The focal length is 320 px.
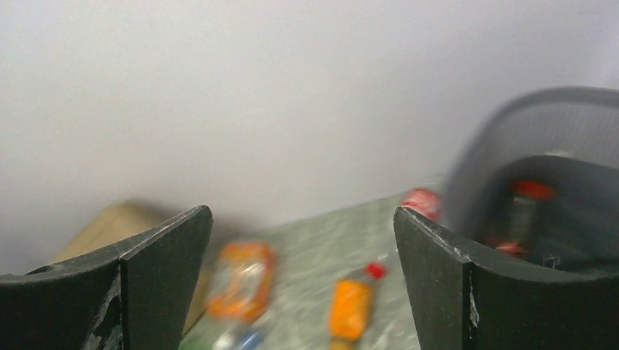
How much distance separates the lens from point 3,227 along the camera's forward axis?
0.688m

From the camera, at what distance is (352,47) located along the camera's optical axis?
0.429 meters

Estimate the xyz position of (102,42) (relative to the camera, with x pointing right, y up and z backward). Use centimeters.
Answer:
(-27.5, 16.9, -40.5)

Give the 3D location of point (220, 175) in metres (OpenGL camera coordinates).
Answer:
(-0.182, -0.003, -0.605)

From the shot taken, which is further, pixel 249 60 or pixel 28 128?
pixel 28 128

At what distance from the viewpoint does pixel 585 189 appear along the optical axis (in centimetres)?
40.7

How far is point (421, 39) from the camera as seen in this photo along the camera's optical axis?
0.426 metres

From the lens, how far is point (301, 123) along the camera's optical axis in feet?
1.721

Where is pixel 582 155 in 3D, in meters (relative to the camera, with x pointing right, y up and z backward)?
(0.322, 0.022, -0.378)

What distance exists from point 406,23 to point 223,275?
53.9 cm

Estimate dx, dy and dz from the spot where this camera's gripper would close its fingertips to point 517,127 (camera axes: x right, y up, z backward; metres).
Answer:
(0.238, 0.072, -0.212)

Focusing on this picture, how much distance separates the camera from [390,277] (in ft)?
1.884

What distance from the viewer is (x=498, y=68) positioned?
467 mm

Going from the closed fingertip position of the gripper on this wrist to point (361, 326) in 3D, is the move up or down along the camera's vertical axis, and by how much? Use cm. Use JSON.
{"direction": "down", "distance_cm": 22.7}

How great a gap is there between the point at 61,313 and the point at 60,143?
0.599 meters

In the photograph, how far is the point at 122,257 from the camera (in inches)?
3.31

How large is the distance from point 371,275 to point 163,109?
0.444 meters

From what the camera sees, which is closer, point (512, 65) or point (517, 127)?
point (517, 127)

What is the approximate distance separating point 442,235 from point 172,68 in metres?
0.442

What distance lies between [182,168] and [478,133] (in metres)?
0.489

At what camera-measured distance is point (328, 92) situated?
483 mm

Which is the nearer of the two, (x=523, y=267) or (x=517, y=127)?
(x=523, y=267)

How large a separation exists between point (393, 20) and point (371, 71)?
7.4cm

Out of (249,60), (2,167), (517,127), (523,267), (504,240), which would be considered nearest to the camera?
(523,267)

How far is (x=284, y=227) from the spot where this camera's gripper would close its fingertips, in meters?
0.586

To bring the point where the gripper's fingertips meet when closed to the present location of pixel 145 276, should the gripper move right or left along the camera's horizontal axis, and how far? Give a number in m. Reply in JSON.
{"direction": "left", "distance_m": 0.044}

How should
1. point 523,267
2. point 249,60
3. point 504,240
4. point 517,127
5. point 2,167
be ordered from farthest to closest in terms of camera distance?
point 2,167 → point 504,240 → point 249,60 → point 517,127 → point 523,267
